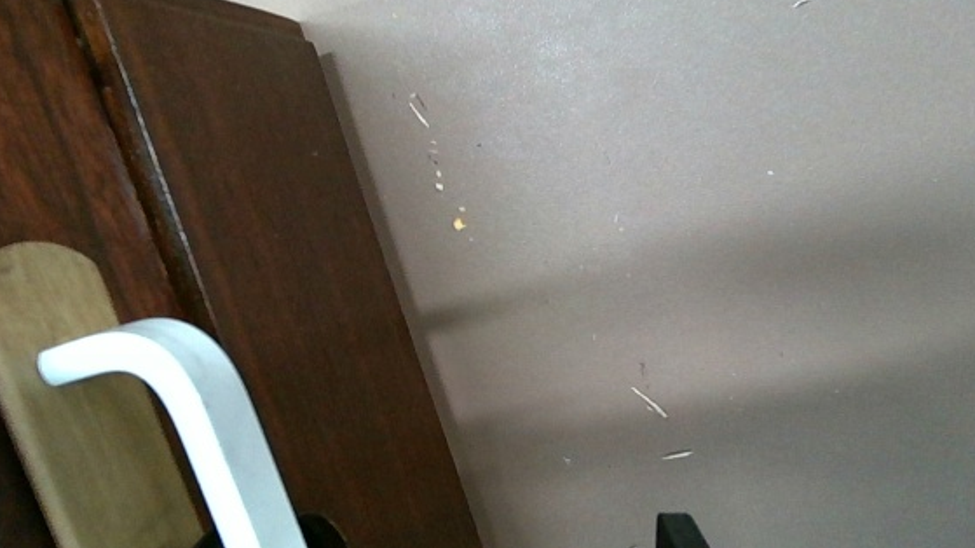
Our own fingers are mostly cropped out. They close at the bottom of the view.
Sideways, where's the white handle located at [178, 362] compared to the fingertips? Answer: Left 1.9 inches.
